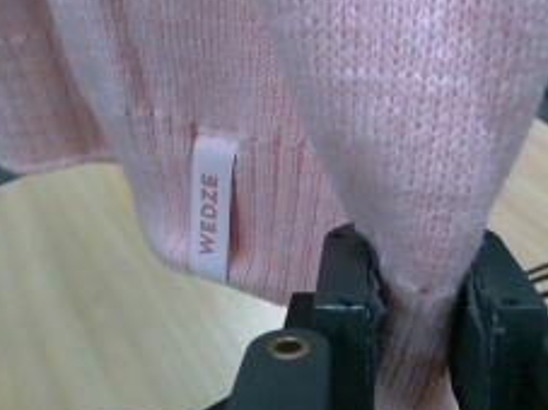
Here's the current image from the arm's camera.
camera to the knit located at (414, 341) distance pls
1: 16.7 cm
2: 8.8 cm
2

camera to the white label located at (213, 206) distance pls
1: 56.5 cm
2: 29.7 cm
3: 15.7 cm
3

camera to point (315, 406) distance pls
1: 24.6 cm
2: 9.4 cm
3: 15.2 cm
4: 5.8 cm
4

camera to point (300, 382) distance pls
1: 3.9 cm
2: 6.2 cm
2

